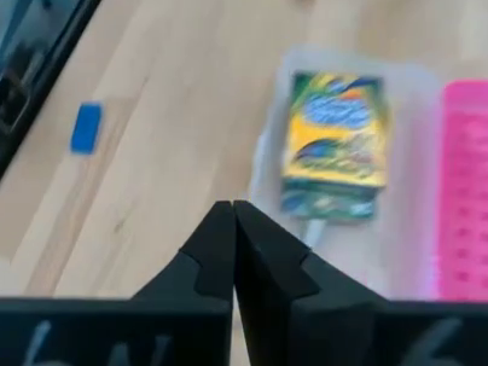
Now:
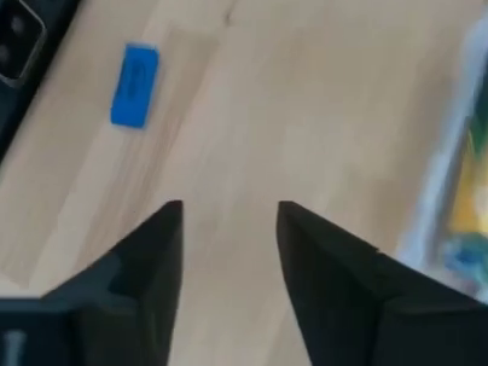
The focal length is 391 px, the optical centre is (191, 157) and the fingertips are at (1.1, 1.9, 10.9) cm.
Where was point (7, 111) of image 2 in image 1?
[1, 153]
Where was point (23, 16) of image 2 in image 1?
[15, 90]
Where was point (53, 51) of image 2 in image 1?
[35, 113]
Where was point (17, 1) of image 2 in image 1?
[12, 82]
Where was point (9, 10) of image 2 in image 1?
[8, 85]
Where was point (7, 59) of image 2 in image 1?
[4, 115]
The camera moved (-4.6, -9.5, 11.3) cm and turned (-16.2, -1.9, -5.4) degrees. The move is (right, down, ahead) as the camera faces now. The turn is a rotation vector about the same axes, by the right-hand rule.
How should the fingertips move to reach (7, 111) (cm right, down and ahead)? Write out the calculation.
In image 1: (1, 153)
Lens distortion: small
Corrected for the turn = (1, 153) rotated by (16.2, 1.9, 5.4) degrees = (14, 22)
Parallax in y = 22 - 111 = -89 px
Pixels from centre = 22 - 157 = -135 px
Depth = (focal length × move down - pixels from centre × move ahead) / parallax = (391 × (-9.5) - (-135) × 11.3) / (-89) = (-3714.5 - (-1525.5)) / (-89) = -2189 / (-89) = 24.6 cm
Right of the camera = (x - centre x) × depth / focal length = (7 - 191) × 24.6 / 391 = -11.6 cm
Down from the camera = (y - centre y) × depth / focal length = (111 - 157) × 24.6 / 391 = -2.9 cm
From the fingertips = (right, down, depth) - fingertips = (-11.6, -2.9, 24.6) - (1.1, 1.9, 10.9) = (-12.7, -4.8, 13.7) cm
Would closing now pinch that exact spot? no
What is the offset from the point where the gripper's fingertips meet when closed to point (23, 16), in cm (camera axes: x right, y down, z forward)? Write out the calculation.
In image 1: (15, 90)
Lens distortion: small
Corrected for the turn = (15, 90) rotated by (16.2, 1.9, 5.4) degrees = (27, -49)
Parallax in y = -49 - 16 = -65 px
Pixels from centre = -49 - 157 = -206 px
Depth = (focal length × move down - pixels from centre × move ahead) / parallax = (391 × (-9.5) - (-206) × 11.3) / (-65) = (-3714.5 - (-2327.8)) / (-65) = -1386.7 / (-65) = 21.3 cm
Right of the camera = (x - centre x) × depth / focal length = (23 - 191) × 21.3 / 391 = -9.2 cm
Down from the camera = (y - centre y) × depth / focal length = (16 - 157) × 21.3 / 391 = -7.7 cm
From the fingertips = (right, down, depth) - fingertips = (-9.2, -7.7, 21.3) - (1.1, 1.9, 10.9) = (-10.3, -9.6, 10.4) cm
Would closing now pinch that exact spot? no
